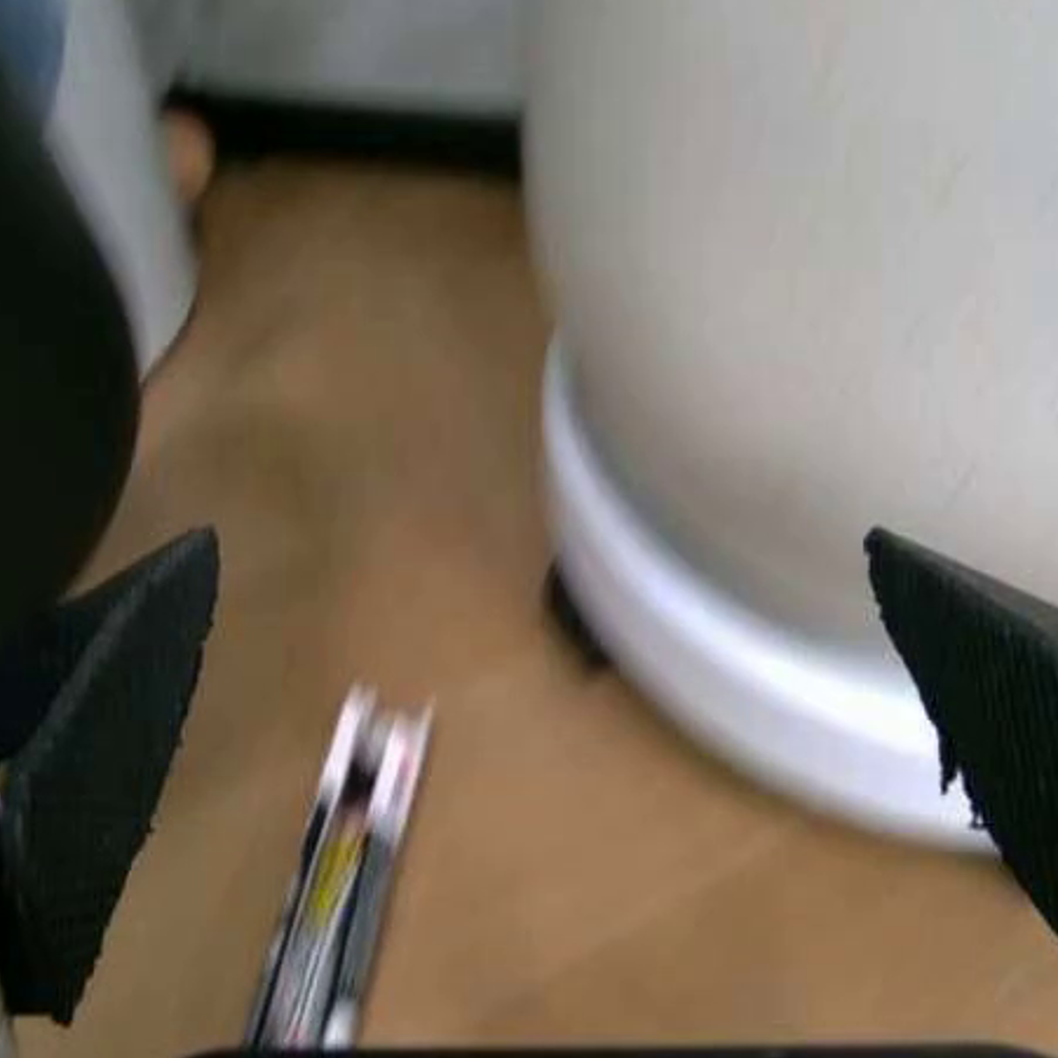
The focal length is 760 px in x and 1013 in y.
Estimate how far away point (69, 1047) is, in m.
0.389
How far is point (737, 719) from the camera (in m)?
0.367
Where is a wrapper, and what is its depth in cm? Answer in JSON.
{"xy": [343, 871], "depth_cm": 39.8}
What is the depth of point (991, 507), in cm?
26.3
